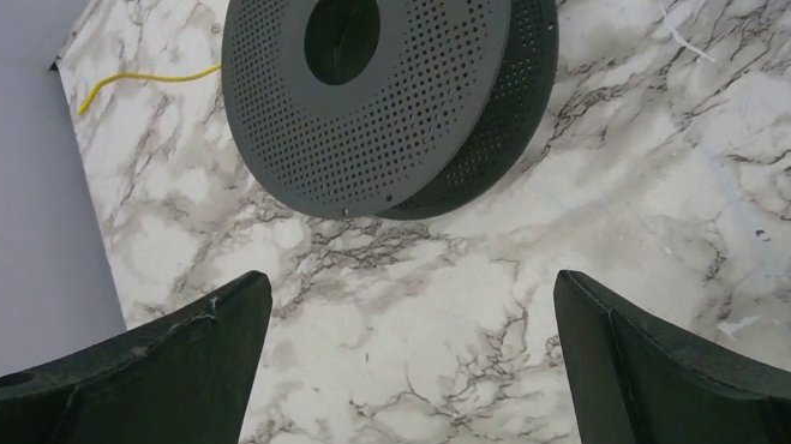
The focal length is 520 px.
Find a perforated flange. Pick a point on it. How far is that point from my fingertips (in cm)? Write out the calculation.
Where the fingertips would meet: at (415, 283), depth ≈ 14.9 cm
Perforated flange: at (370, 24), depth ≈ 28.9 cm
Forward = object depth − fingertip depth = 28.9 − 14.9 = 14.0 cm
Right of the fingertips ≈ -3.2 cm
Down from the fingertips ≈ -12.6 cm
Total distance = √(forward² + right² + down²) = √(14.0² + (-3.2)² + (-12.6)²) = 19.1 cm
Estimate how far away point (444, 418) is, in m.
0.316
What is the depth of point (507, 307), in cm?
29.6
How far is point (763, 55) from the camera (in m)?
0.232
